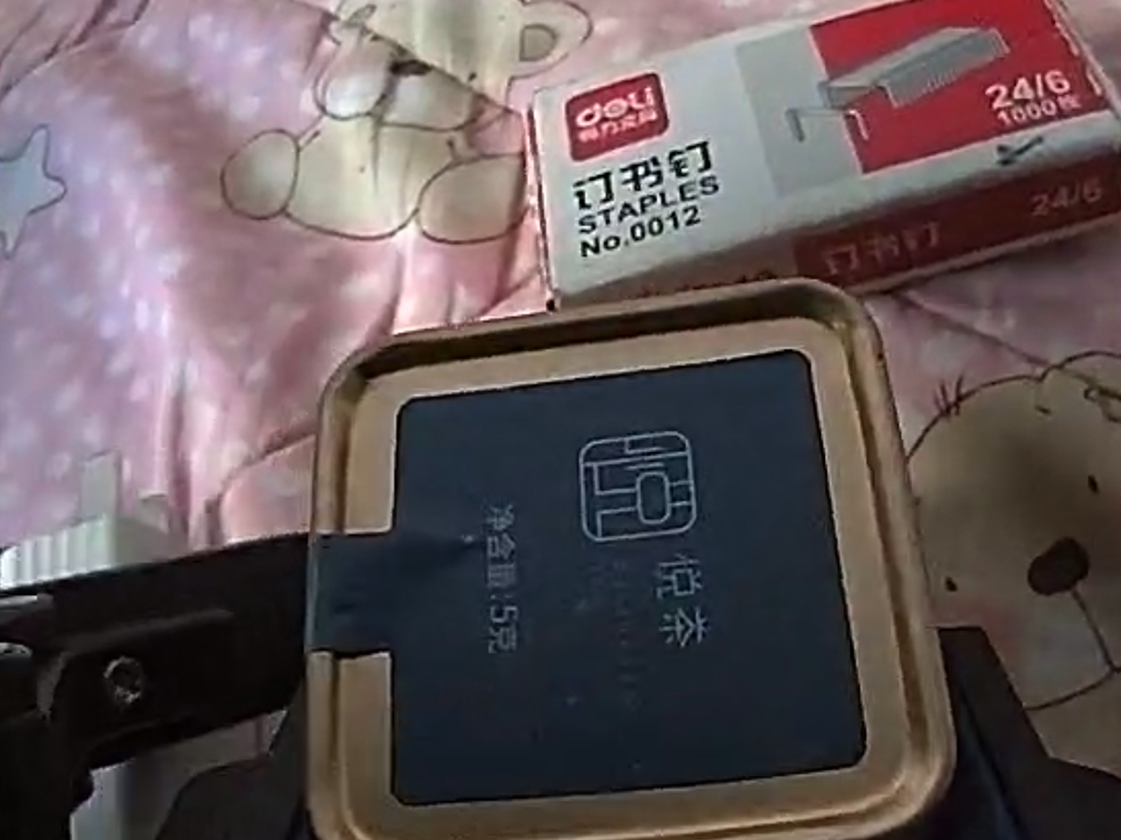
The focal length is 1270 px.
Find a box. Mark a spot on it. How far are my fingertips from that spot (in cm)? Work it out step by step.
Where the fingertips would meet: pixel (656, 680), depth: about 12.9 cm
Box: pixel (941, 122), depth: about 14.2 cm
Forward = object depth - fingertip depth = 14.2 - 12.9 = 1.3 cm
Right of the fingertips: about 3.3 cm
Down from the fingertips: about -6.1 cm
Straight-line distance = sqrt(forward^2 + right^2 + down^2) = sqrt(1.3^2 + 3.3^2 + (-6.1)^2) = 7.1 cm
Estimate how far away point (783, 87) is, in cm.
15.3
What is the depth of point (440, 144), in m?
0.191
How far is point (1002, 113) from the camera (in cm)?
14.1
